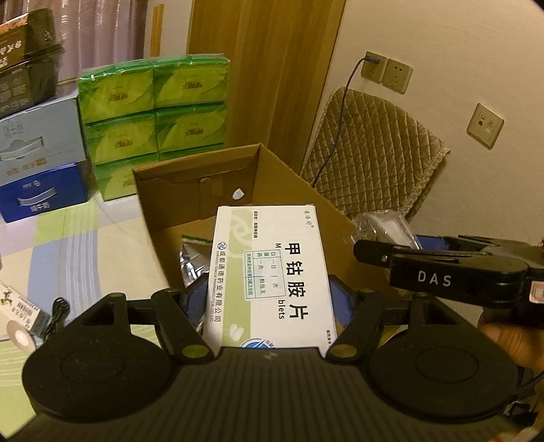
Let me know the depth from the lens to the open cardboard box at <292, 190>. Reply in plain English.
38 cm, roughly.
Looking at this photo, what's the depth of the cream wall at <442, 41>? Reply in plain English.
It's roughly 43 cm from the lens.
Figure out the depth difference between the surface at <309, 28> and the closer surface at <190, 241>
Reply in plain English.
Something like 28 cm.
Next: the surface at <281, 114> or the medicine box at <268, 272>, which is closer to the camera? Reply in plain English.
The medicine box at <268, 272>, by the look of it.
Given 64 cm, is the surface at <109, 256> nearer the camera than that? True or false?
true
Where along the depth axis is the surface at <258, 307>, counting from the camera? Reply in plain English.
Somewhere near 13 cm.
